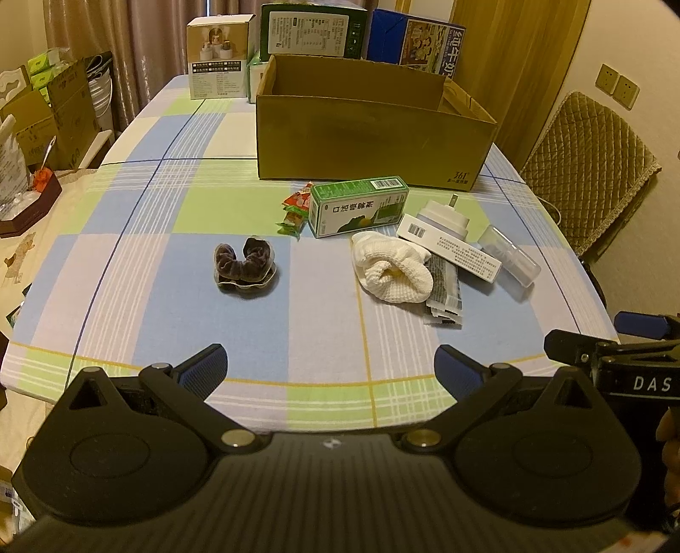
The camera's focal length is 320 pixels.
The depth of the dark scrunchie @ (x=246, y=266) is 11.3 in.
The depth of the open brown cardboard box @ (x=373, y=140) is 15.4 in.
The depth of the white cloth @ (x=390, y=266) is 11.6 in.
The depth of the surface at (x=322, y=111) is 13.9 in.
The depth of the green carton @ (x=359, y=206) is 14.0 in.
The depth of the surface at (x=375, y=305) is 12.5 in.
